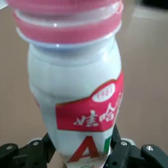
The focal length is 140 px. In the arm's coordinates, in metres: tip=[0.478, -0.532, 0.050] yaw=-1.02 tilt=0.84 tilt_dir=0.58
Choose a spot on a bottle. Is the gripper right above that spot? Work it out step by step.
Bottle: pixel (74, 70)
Spot straight below the gripper: (88, 144)
Gap right in the picture ~ 0.007 m (measured parallel to the ground, though from here the point appears left of the landing spot)
Gap up in the picture ~ -0.024 m (measured parallel to the ground, though from here the point appears above the landing spot)
Picture right, in the arm's axes = (cos(yaw), sin(yaw)) = (cos(-1.02), sin(-1.02)) = (0.523, -0.852)
Picture up, in the arm's axes = (-sin(yaw), cos(yaw)) = (0.852, 0.523)
Move = gap right * picture right + gap up * picture up = 0.007 * (0.523, -0.852) + (-0.024) * (0.852, 0.523) = (-0.017, -0.019) m
Target = tip + move = (0.478, -0.532) + (-0.017, -0.019) = (0.461, -0.551) m
Distance to move = sqrt((-0.017)**2 + (-0.019)**2) = 0.025 m
Lined up (within 0.02 m)? 0.025 >= 0.02, so no
